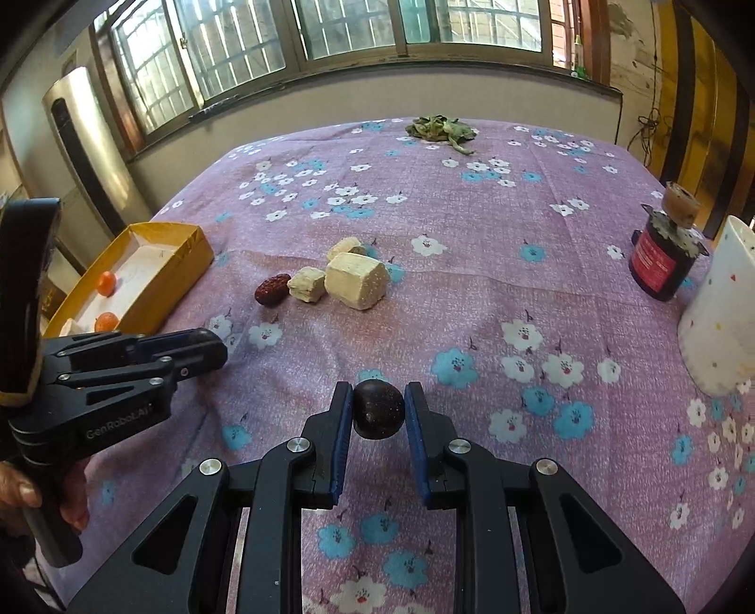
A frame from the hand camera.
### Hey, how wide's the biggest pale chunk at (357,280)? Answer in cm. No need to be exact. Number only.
4

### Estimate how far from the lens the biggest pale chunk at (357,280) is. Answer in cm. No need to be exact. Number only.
17

